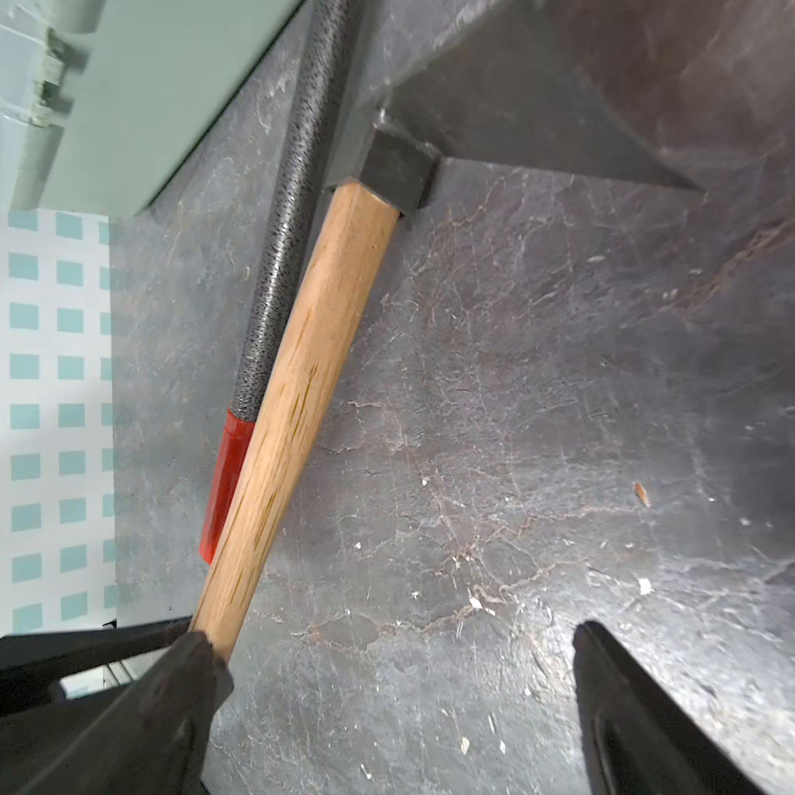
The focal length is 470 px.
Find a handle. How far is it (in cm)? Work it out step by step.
Position in the image: (304, 374)
Opposite edges: (259, 410), (318, 432)
Span in the image = sqrt((318 - 259)^2 + (432 - 410)^2) = 63 px
Physical span ≈ 2.4 cm
Depth = focal length * physical span / span in the image = 470 * 2.4 / 63 = 17.9 cm
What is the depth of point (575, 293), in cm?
15.0
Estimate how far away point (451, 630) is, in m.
0.191
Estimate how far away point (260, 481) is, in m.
0.183
